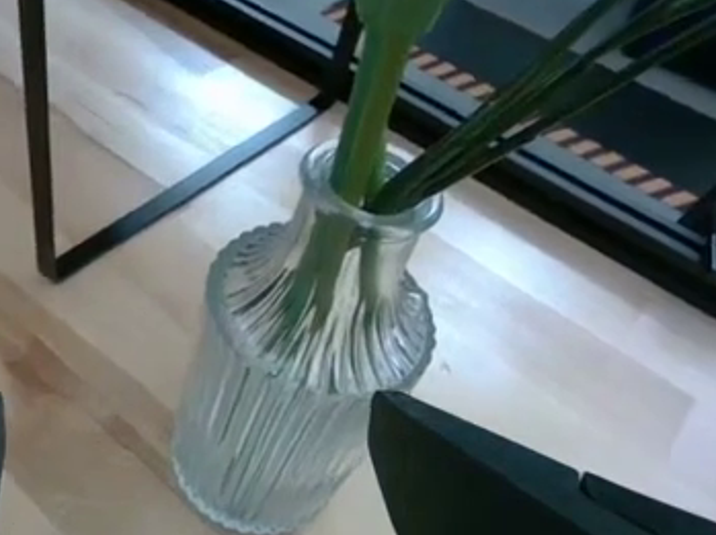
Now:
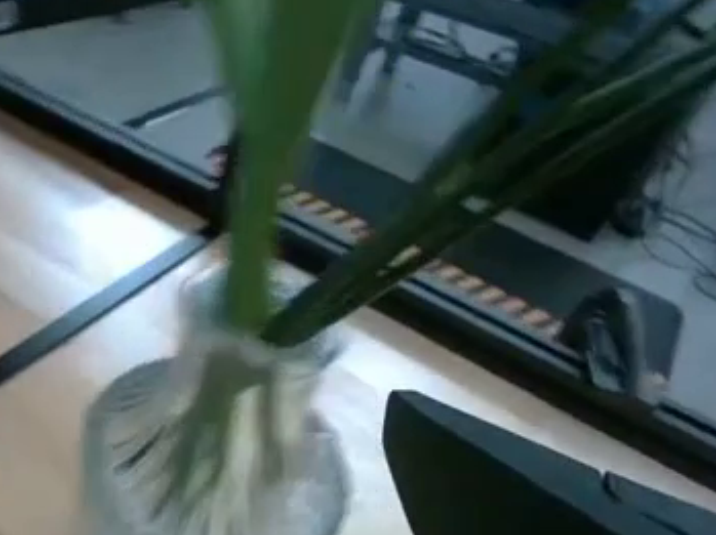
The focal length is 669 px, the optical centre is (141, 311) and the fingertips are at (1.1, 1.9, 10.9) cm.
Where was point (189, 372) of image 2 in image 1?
[301, 233]
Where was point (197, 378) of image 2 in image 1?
[309, 238]
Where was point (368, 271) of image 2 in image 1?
[479, 142]
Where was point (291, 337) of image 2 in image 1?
[394, 206]
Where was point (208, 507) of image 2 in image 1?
[312, 345]
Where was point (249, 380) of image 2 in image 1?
[354, 242]
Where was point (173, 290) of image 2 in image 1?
[285, 159]
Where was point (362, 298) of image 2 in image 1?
[467, 169]
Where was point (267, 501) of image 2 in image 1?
[364, 343]
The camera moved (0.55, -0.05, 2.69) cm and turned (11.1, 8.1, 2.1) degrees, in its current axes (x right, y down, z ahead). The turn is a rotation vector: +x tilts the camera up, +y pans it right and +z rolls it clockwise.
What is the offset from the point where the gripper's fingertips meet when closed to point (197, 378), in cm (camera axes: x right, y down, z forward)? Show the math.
In image 1: (309, 238)
Lens distortion: small
With the camera's turn undone = (309, 238) rotated by (-11.1, -8.1, -2.1) degrees = (210, 364)
Shift in y = 364 - 378 = -14 px
Pixels from centre = 364 - 311 = 53 px
Depth = (focal length * move down - pixels from centre * move ahead) / shift = (669 * (-0.05) - 53 * 2.69) / (-14) = (-33.45 - 142.57) / (-14) = -176.02 / (-14) = 12.6 cm
Right of the camera = (x - centre x) * depth / focal length = (197 - 141) * 12.6 / 669 = 1.1 cm
Down from the camera = (y - centre y) * depth / focal length = (378 - 311) * 12.6 / 669 = 1.3 cm
From the fingertips = (right, down, depth) - fingertips = (1.1, 1.3, 12.6) - (1.1, 1.9, 10.9) = (0.0, -0.6, 1.7) cm
Between the fingers? no
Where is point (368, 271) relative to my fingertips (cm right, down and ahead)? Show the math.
In image 1: (479, 142)
Lens distortion: small, but there's too little parallax to triangulate reliably
Estimated depth ≈ 9.8 cm
Right of the camera = (x - centre x) * depth / focal length = (368 - 141) * 9.8 / 669 = 3.3 cm
Down from the camera = (y - centre y) * depth / focal length = (271 - 311) * 9.8 / 669 = -0.6 cm
From the fingertips = (right, down, depth) - fingertips = (3.3, -0.6, 9.8) - (1.1, 1.9, 10.9) = (2.2, -2.5, -1.1) cm
Between the fingers? no
